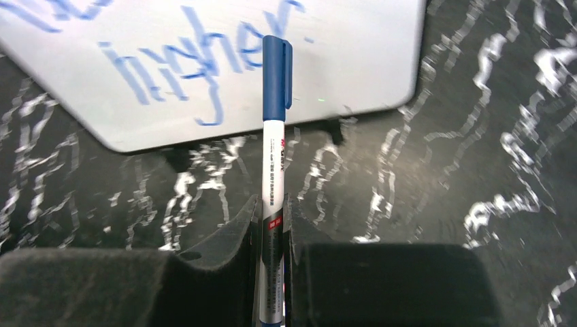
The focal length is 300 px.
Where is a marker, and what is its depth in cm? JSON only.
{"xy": [277, 49], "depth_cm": 14.0}
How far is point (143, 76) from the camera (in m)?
0.229
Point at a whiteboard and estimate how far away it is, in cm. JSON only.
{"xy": [147, 64], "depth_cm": 22.1}
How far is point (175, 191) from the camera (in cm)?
31.4
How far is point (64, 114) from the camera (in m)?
0.340
